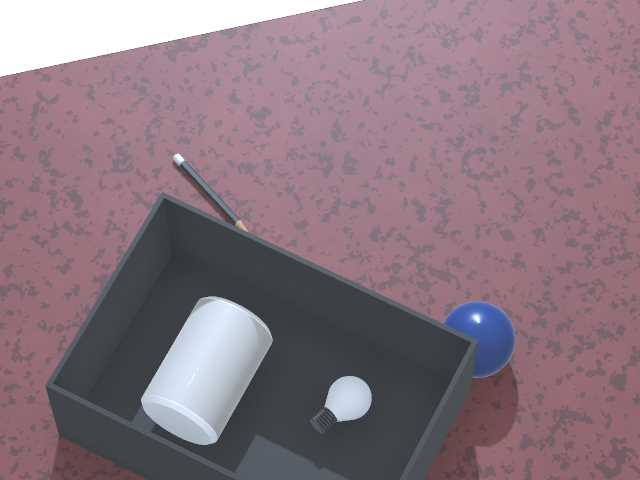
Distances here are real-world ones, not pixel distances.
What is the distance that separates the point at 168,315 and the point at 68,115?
0.225 m

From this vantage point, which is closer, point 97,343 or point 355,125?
point 97,343

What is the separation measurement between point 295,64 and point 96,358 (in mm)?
359

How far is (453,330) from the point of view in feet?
6.433

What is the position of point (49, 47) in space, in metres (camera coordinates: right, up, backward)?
(-0.371, 0.264, -3.222)

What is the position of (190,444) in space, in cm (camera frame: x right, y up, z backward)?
(-11.2, -17.7, -204.1)

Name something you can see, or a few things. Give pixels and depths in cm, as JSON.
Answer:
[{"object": "ball", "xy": [487, 334], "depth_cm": 201.9}, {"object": "bulb", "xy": [343, 403], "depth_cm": 202.2}]

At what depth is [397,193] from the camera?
84.54 inches

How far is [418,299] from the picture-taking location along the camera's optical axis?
2103 millimetres

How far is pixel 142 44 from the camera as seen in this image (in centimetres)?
322.5

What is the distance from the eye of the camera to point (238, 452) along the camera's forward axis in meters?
2.038

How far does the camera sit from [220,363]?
1997mm

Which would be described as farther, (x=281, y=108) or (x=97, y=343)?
(x=281, y=108)

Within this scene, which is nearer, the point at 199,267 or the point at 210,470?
the point at 210,470

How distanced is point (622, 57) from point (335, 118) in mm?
277

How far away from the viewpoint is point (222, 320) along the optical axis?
201.0 cm

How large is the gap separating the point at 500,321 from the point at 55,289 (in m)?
0.401

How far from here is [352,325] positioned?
80.79 inches
